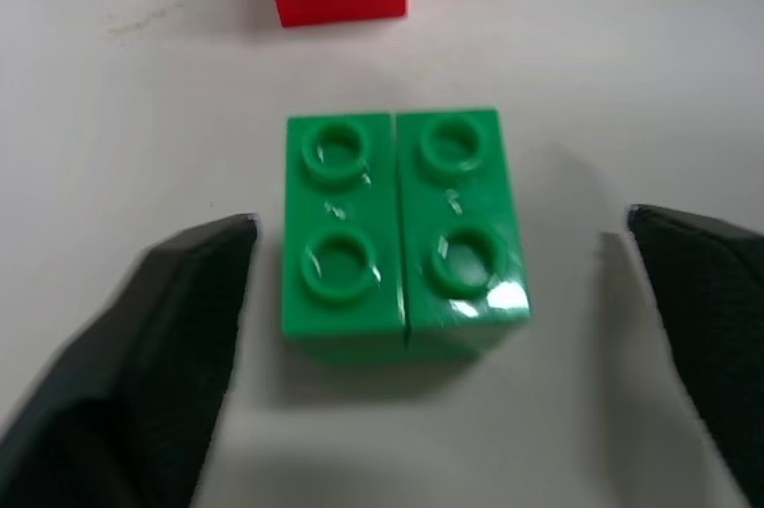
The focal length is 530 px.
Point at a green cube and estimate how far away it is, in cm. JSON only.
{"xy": [466, 280], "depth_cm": 7.8}
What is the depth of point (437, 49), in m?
0.128
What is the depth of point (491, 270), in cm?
7.7
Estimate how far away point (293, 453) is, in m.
0.090
